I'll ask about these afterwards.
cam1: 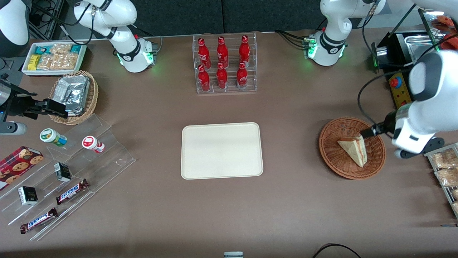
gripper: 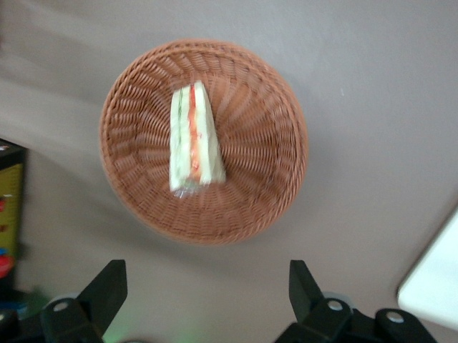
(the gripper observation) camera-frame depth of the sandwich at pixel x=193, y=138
Around 34.0 cm

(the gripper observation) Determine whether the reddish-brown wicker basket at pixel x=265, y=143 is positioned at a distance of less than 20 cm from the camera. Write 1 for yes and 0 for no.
0

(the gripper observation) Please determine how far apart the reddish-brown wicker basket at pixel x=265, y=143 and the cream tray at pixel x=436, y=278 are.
Around 38.3 cm

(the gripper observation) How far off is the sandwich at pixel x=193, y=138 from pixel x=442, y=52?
Around 34.2 cm

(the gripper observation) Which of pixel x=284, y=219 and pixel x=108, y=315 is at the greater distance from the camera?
Pixel x=284, y=219

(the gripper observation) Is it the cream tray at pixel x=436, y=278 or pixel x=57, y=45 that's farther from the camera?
The cream tray at pixel x=436, y=278

